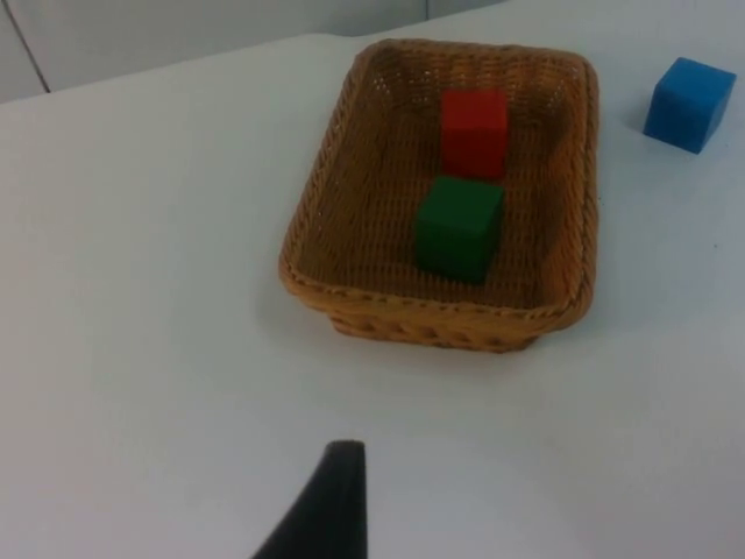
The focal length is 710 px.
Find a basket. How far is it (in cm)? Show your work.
Location: (347, 250)
Endpoints: (308, 179), (597, 207)
Size in the image = √((597 - 308)² + (207 - 179)²) = 290 px
Real size ≈ 19.5 cm
Distance = focal length × real size / size in the image = 710 × 19.5 / 290 = 47.7 cm
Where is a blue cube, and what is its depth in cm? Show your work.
Location: (692, 93)
Endpoints: (675, 145), (701, 64)
Size in the image = √((701 - 675)² + (145 - 64)²) = 85 px
Real size ≈ 6.6 cm
Distance = focal length × real size / size in the image = 710 × 6.6 / 85 = 55.1 cm
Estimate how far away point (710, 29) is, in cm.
71.1
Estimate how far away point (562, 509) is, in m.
0.405
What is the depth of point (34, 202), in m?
0.592
